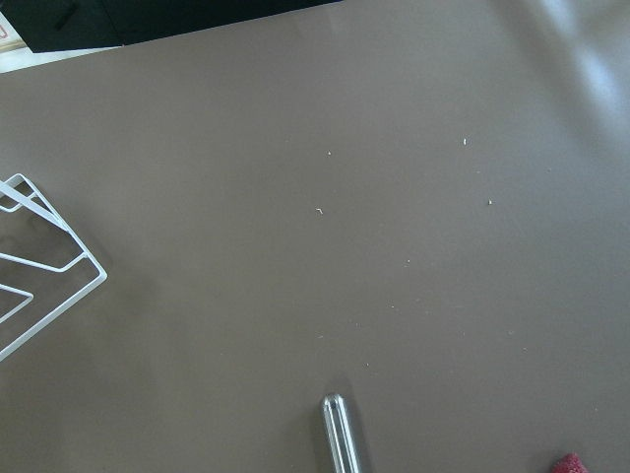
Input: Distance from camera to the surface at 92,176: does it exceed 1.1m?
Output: nope
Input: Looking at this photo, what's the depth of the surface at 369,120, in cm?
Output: approx. 49.0cm
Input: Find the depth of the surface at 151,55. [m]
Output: approx. 0.490m
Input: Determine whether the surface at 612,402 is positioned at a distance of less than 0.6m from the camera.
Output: yep
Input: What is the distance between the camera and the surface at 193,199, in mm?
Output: approx. 453mm
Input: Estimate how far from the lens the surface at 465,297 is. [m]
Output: approx. 0.449m
